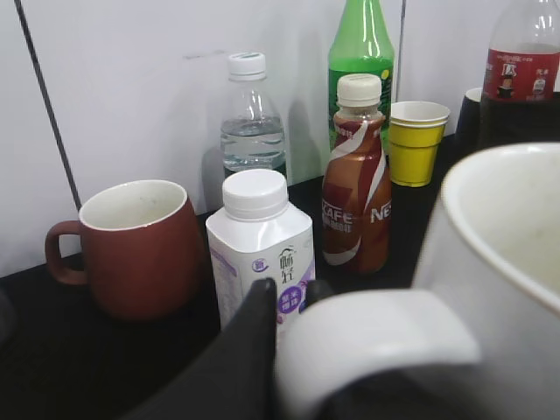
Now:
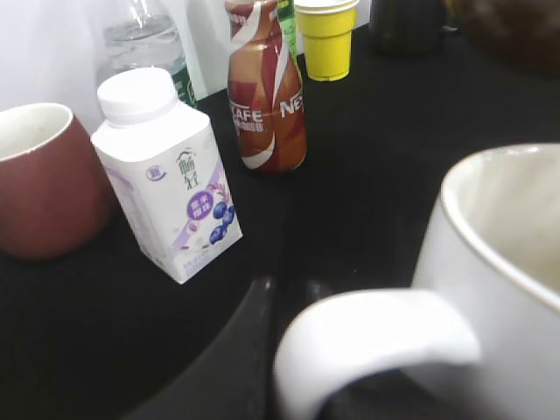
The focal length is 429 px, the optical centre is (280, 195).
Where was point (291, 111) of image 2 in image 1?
[380, 218]
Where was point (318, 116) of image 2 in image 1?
[400, 221]
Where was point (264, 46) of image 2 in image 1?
[365, 158]
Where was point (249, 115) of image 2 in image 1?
[340, 216]
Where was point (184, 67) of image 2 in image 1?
[284, 161]
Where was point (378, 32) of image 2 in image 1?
[461, 146]
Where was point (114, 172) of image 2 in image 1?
[219, 256]
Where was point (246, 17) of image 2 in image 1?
[353, 133]
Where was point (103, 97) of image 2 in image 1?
[229, 192]
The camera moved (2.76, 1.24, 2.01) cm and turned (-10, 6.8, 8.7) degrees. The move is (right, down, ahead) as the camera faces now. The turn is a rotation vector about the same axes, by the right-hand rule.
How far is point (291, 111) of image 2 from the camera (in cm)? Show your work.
In image 1: (380, 218)
Lens distortion: small
Corrected for the turn = (380, 218) rotated by (10, -6.8, -8.7) degrees = (325, 132)
Disparity in x = 325 − 291 = 34 px
Pixels from centre = 325 − 280 = 45 px
Depth = (focal length × move right − pixels from centre × move ahead) / disparity = (429 × 2.76 − 45 × 2.01) / 34 = (1184.04 − 90.45) / 34 = 1093.59 / 34 = 32.2 cm
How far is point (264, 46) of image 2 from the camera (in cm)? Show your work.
In image 1: (365, 158)
Lens distortion: small
Corrected for the turn = (365, 158) rotated by (10, -6.8, -8.7) degrees = (303, 73)
Disparity in x = 303 − 264 = 39 px
Pixels from centre = 303 − 280 = 23 px
Depth = (focal length × move right − pixels from centre × move ahead) / disparity = (429 × 2.76 − 23 × 2.01) / 39 = (1184.04 − 46.23) / 39 = 1137.81 / 39 = 29.2 cm
